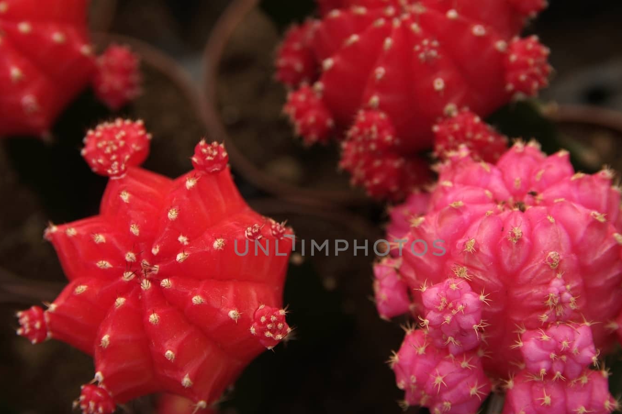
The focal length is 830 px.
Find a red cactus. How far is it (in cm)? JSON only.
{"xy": [163, 279], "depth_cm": 14.1}
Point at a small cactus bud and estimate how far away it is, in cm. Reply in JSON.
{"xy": [116, 146], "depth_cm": 15.0}
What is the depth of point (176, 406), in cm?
22.2
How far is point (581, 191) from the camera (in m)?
0.144
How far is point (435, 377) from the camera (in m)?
0.138
